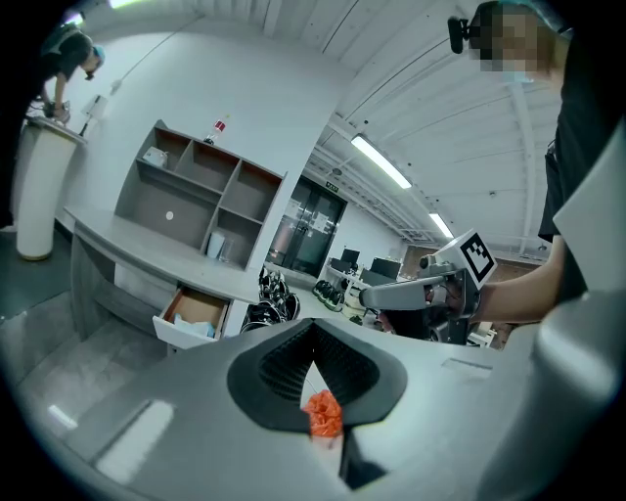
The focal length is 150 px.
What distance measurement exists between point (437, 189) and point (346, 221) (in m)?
2.480

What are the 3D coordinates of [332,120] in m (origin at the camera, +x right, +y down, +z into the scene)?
(0.282, -1.857, 1.760)

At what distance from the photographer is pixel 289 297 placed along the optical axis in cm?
173.7

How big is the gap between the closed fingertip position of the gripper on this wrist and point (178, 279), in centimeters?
51.6

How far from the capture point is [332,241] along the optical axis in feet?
13.663

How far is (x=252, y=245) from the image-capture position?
87.3 cm

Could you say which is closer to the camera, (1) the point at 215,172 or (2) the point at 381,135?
(1) the point at 215,172

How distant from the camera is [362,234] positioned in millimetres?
4483

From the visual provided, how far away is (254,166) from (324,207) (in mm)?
3427

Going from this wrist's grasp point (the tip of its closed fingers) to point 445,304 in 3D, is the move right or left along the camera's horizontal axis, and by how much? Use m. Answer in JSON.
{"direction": "right", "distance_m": 0.156}

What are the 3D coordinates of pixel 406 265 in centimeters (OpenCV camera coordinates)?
(352.6, 68.2, 500.5)

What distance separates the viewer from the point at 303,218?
385.9 centimetres

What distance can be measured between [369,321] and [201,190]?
3490 mm

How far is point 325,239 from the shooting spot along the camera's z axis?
4148 millimetres

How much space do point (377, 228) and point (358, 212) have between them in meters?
0.901

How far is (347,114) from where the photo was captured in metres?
1.682

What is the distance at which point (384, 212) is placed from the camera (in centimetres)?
421.0

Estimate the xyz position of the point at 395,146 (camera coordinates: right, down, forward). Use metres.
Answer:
(1.301, -1.596, 1.874)

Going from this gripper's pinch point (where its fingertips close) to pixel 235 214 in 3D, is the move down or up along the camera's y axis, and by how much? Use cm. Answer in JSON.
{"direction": "up", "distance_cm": 23.2}

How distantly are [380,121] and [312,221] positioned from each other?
276.6 centimetres

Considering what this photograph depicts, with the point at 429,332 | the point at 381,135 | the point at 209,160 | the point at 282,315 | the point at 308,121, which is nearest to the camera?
the point at 429,332

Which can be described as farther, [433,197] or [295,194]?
[295,194]

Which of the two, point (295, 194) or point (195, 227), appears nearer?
point (195, 227)

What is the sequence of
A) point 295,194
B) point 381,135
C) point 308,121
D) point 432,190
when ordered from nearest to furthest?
point 308,121 → point 381,135 → point 432,190 → point 295,194

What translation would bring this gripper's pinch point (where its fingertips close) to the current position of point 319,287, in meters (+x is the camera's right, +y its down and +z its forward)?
(0.153, 0.922, 3.442)

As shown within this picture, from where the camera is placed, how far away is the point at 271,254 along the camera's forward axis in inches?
144.30

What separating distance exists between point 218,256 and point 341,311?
9.161ft
